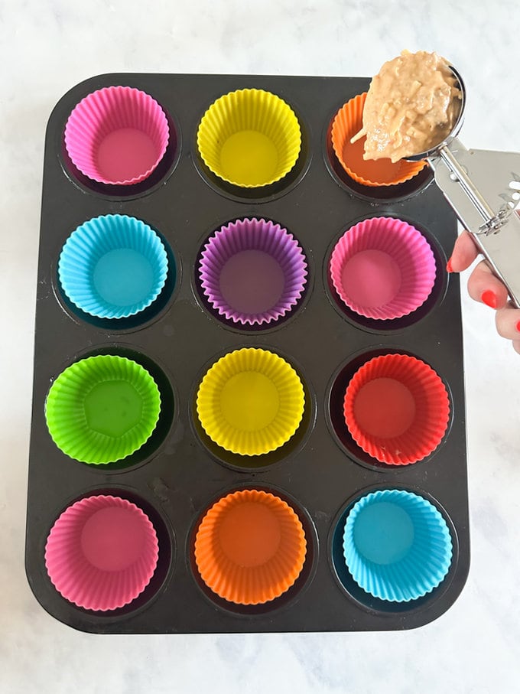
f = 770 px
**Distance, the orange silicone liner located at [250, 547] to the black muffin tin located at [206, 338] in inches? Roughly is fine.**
Approximately 5 inches.

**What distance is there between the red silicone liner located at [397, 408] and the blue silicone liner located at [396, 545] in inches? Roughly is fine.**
Approximately 3 inches.

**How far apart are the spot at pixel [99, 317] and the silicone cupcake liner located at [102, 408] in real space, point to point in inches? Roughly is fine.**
Approximately 2 inches.

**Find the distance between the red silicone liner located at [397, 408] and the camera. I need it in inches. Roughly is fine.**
Approximately 19 inches.

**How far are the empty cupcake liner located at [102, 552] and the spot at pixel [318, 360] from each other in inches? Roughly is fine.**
Approximately 7 inches.

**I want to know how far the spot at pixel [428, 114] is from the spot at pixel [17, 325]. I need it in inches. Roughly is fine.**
Approximately 12 inches.

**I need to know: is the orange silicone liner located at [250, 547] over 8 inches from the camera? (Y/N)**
Y.

